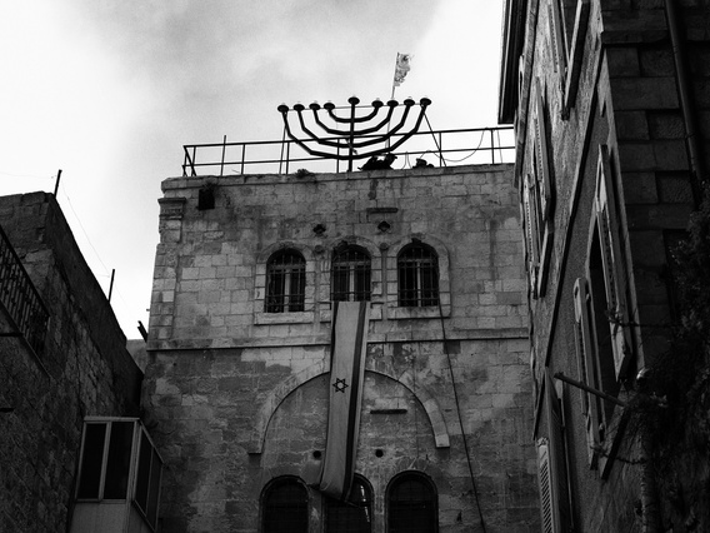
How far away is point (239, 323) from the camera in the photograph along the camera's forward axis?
69.5 ft

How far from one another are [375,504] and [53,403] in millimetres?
5736

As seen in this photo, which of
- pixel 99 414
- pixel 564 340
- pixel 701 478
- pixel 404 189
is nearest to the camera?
pixel 701 478

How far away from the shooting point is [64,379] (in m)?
16.7

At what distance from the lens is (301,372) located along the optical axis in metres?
20.6

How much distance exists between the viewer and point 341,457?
19530mm

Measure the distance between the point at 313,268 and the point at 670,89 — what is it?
12.9 metres

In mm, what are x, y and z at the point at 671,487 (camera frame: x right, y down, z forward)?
(1915, 1333, 7419)

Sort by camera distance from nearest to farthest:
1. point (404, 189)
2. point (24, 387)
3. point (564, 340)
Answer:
point (564, 340), point (24, 387), point (404, 189)

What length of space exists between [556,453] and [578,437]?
740 millimetres

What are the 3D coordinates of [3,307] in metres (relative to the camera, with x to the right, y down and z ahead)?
(-4.10, 0.47, 14.21)

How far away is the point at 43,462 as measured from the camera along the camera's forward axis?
15686 millimetres

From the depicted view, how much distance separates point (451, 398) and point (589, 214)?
1008 cm

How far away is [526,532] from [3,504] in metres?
8.30

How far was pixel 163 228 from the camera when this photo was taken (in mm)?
22280

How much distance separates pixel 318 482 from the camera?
19525mm

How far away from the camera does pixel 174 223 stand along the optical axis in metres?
22.3

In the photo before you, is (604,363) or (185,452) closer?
(604,363)

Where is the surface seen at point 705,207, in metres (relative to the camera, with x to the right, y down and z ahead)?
(2.00, -0.34, 7.00)

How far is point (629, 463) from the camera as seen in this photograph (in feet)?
26.2

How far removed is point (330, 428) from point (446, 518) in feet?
7.72

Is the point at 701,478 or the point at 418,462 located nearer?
the point at 701,478

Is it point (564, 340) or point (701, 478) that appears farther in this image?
point (564, 340)
